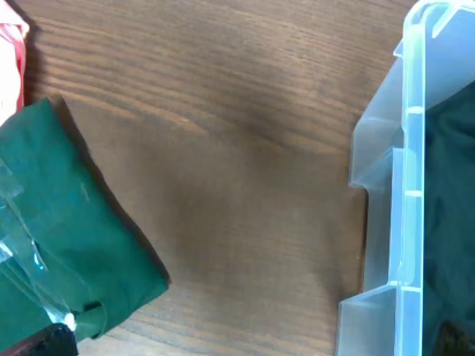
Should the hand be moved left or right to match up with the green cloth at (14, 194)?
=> left
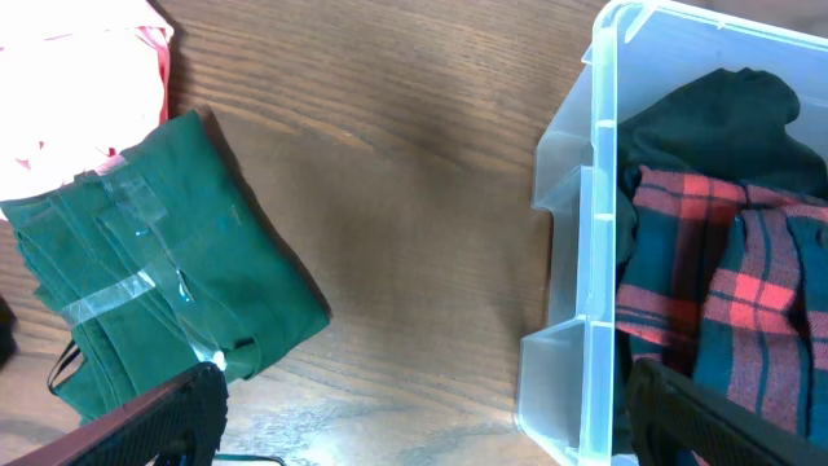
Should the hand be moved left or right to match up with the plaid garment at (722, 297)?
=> right
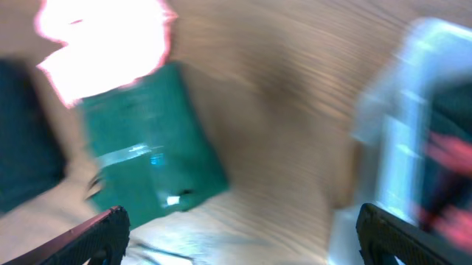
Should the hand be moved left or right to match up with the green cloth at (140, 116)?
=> left
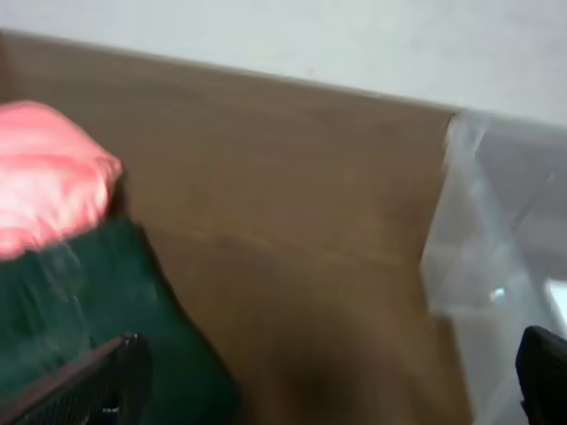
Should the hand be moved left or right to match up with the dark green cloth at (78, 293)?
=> left
